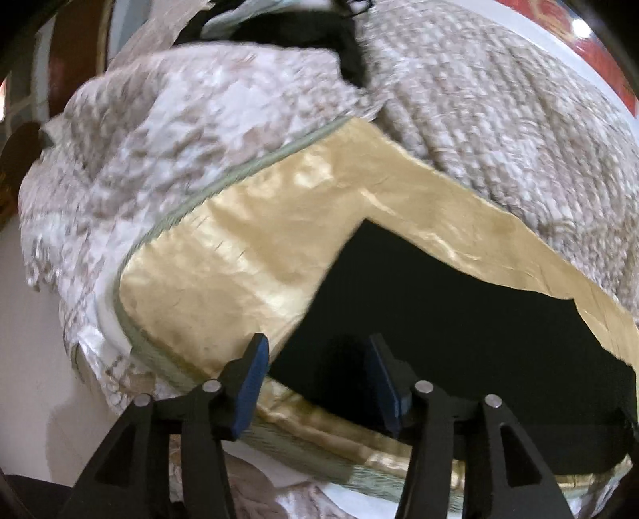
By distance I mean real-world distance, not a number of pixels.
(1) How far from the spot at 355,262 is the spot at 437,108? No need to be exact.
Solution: 0.42m
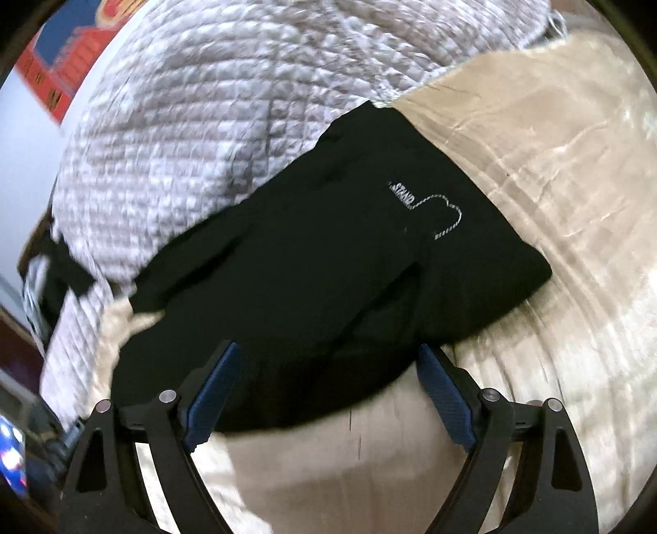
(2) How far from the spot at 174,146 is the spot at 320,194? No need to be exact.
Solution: 0.34m
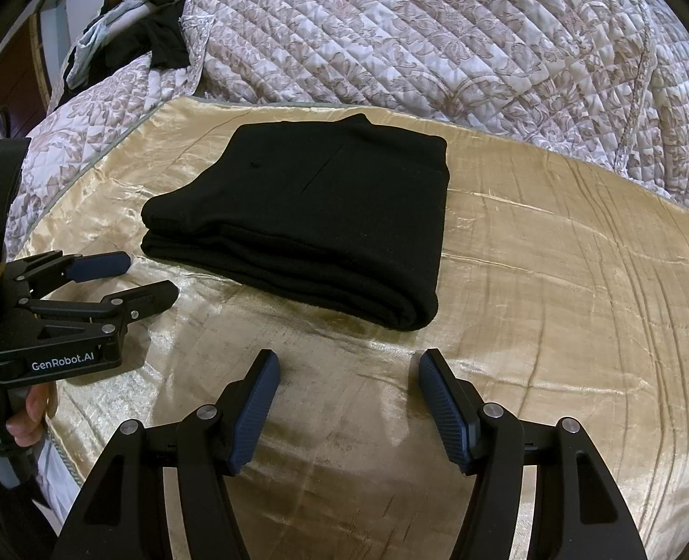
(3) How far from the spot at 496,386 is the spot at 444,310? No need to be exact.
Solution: 0.04m
